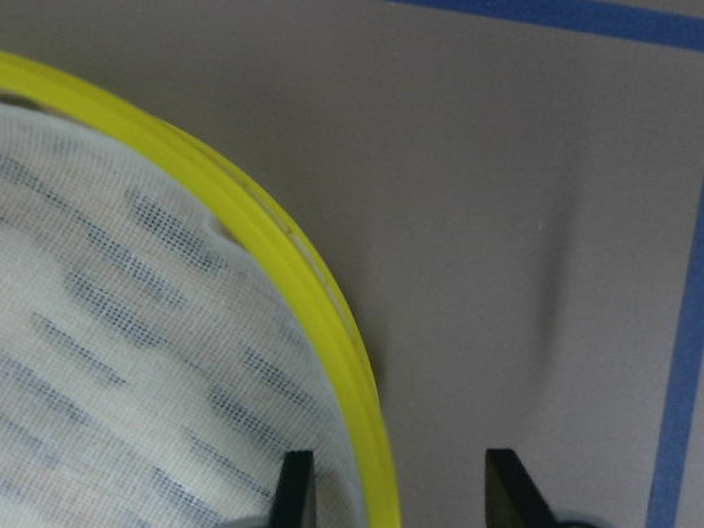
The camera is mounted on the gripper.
Prompt: What distance separates the spot at (703, 99) from the camera? (Unit: mm) Just the number.
Response: 181

Prompt: Is the spot at (450, 482) nearer the camera than the spot at (49, 437) is? Answer yes or no.
Response: No.

Prompt: What's the 3D distance the spot at (49, 437) to the spot at (410, 66)? (Unit: mm) Just the number.
Response: 147

